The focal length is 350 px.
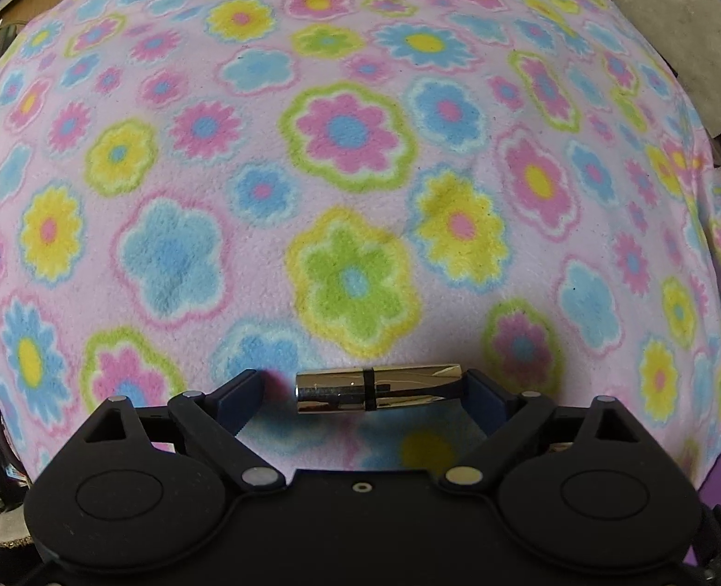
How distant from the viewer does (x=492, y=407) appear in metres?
0.108

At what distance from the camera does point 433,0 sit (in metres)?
0.221

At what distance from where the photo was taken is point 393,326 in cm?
15.9

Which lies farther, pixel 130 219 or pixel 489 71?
pixel 489 71

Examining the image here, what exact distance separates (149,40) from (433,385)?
0.307 m

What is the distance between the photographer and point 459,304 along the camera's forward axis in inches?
6.49

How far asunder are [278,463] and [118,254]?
13.1 cm

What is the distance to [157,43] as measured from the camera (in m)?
0.176

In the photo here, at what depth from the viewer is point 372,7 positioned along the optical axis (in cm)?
21.1

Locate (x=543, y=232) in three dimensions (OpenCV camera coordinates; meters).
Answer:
(0.107, -0.035, 0.179)

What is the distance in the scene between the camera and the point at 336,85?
0.181m

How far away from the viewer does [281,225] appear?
0.161 meters

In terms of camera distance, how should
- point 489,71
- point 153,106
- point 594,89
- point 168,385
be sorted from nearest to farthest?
1. point 168,385
2. point 153,106
3. point 489,71
4. point 594,89

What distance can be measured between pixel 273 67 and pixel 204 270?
0.452ft

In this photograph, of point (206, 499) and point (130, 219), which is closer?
point (206, 499)

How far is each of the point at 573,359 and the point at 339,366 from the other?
0.423 ft

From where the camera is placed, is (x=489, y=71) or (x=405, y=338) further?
(x=489, y=71)

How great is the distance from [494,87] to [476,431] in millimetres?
211

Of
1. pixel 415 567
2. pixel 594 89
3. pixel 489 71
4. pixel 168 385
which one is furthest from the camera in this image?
pixel 594 89

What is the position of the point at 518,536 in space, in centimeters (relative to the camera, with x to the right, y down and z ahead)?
(2.6, 4.0, 4.2)

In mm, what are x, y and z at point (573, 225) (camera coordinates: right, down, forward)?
(132, -42, 183)

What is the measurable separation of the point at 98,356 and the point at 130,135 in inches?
5.07

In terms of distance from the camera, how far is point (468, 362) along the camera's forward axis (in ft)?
0.522
